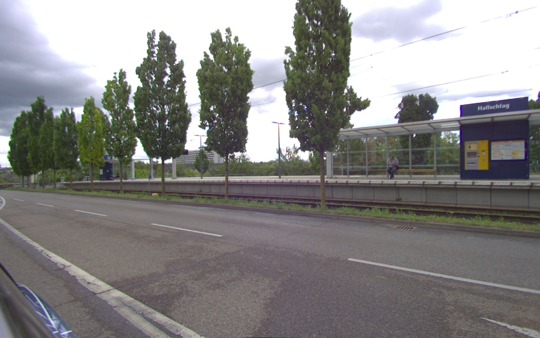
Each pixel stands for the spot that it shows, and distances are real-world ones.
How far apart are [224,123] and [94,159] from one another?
17.2 meters

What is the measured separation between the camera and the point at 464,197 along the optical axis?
1230 cm

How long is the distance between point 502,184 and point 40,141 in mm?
39089

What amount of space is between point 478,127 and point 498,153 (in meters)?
1.43

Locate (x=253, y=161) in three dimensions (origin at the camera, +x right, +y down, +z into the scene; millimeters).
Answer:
(-1844, -975, 42504)

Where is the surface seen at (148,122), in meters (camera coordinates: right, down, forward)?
(-7.54, -2.80, 17.95)

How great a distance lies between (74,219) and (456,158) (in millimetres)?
16908

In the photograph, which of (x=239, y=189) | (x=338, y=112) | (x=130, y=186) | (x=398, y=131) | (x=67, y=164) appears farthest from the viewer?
(x=130, y=186)

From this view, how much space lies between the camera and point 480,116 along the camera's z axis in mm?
11779

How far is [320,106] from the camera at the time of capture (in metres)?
9.56

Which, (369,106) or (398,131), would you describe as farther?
(398,131)

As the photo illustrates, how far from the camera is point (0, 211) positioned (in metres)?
11.8

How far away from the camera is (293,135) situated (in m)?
10.1

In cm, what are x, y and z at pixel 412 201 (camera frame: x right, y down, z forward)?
(699, 156, 1340)

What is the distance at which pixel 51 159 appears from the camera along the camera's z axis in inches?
1195

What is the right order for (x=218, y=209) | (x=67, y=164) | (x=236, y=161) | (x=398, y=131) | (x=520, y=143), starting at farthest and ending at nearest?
(x=236, y=161), (x=67, y=164), (x=398, y=131), (x=520, y=143), (x=218, y=209)

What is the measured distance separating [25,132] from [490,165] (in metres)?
55.3

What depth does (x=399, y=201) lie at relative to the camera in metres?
13.9

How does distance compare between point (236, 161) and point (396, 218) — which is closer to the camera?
point (396, 218)

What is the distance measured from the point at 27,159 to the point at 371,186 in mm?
44269

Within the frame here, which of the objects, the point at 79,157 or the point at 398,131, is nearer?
the point at 398,131

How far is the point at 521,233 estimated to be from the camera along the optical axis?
599 centimetres

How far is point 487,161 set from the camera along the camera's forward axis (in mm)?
13126
